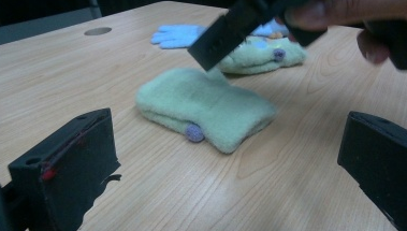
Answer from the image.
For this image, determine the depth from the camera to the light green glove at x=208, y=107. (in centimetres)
19.0 cm
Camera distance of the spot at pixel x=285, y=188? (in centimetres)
14.9 cm
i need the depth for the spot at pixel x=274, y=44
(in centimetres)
28.6 cm
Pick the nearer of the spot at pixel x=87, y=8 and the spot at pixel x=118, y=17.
the spot at pixel x=118, y=17
